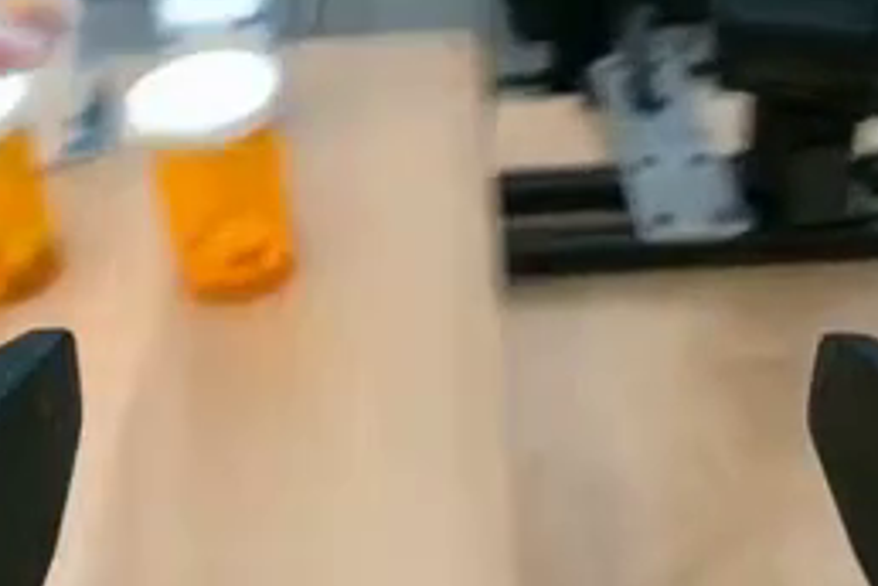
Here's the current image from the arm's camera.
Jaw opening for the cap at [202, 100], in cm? 4.5
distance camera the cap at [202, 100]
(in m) 0.322
